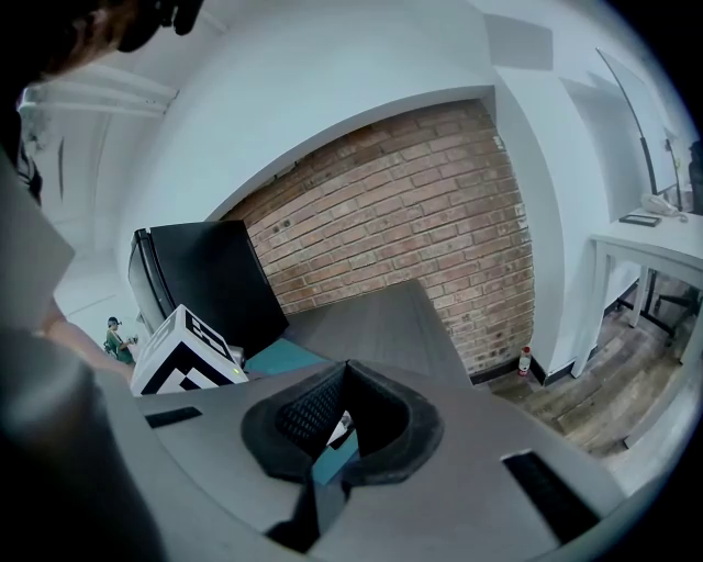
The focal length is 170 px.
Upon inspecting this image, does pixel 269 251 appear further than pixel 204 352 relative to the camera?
Yes

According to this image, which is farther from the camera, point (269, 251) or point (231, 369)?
point (269, 251)

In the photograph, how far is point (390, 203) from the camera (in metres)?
0.637

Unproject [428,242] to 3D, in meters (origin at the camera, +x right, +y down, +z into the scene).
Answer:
(0.323, -0.146, 0.643)

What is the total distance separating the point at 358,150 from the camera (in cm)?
60.1

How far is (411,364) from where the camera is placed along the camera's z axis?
27.5 cm

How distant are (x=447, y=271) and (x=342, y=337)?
0.521 m

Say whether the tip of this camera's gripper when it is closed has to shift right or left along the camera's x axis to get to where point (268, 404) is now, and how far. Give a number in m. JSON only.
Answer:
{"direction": "left", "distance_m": 0.023}

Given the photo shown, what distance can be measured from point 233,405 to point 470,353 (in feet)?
3.374

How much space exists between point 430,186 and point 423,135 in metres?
0.223

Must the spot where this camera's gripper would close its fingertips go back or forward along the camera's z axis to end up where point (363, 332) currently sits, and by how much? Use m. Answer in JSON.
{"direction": "forward", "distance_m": 0.345}

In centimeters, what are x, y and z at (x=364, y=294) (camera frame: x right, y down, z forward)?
(6.1, 8.0, 75.6)

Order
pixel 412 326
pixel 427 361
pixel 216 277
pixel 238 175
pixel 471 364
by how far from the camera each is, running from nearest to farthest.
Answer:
pixel 427 361 < pixel 412 326 < pixel 216 277 < pixel 238 175 < pixel 471 364

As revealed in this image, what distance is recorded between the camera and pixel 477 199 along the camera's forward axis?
0.549 metres

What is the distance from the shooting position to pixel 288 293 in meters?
0.859

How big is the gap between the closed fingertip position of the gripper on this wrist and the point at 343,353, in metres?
0.312

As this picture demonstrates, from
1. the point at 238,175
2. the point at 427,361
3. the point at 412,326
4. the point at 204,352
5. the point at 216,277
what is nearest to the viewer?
the point at 204,352

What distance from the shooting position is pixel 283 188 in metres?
0.710

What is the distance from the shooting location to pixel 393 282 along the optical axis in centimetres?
72.0

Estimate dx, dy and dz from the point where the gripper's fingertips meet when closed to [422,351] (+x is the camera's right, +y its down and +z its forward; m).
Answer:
(0.148, 0.094, 0.189)

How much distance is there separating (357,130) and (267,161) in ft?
1.318

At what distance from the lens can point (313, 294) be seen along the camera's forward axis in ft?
2.706

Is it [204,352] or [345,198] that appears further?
[345,198]

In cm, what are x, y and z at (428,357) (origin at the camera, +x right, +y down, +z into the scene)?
(14.5, 14.9, 27.5)

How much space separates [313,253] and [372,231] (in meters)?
0.292

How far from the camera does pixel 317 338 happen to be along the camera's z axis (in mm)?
504

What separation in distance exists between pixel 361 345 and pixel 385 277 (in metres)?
0.388
